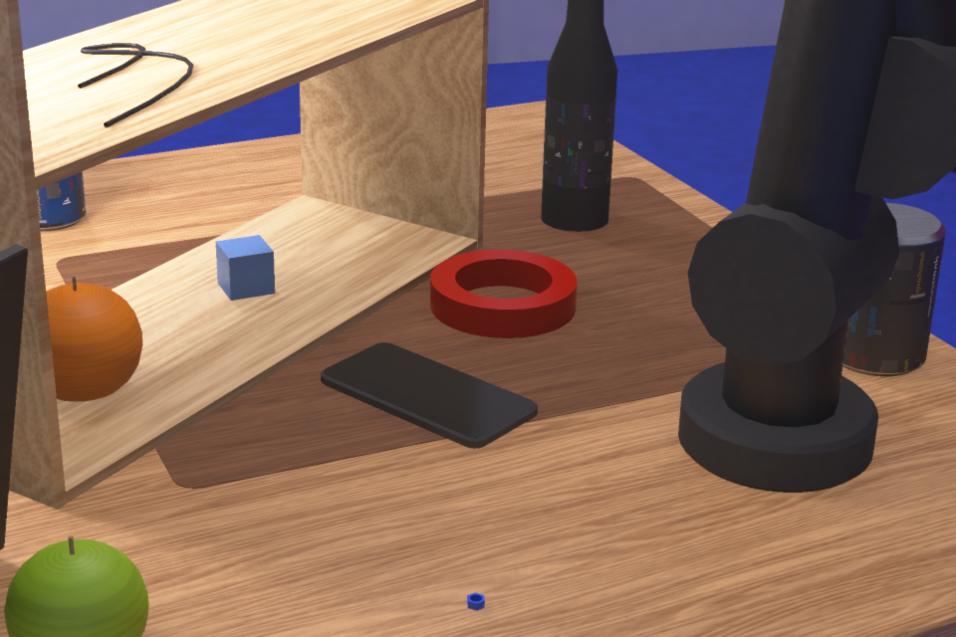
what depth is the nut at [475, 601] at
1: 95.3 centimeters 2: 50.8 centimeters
1
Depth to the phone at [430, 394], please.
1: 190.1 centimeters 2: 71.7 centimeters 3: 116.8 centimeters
3
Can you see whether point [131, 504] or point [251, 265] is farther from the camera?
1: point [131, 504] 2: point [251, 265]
2
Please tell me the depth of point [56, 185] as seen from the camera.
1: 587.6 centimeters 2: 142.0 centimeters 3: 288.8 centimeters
2
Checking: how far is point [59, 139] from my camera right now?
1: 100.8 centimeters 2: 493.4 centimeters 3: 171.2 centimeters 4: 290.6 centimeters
1
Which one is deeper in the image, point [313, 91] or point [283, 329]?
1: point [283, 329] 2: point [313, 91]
2
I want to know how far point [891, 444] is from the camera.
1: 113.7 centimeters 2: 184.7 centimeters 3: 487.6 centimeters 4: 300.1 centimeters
1
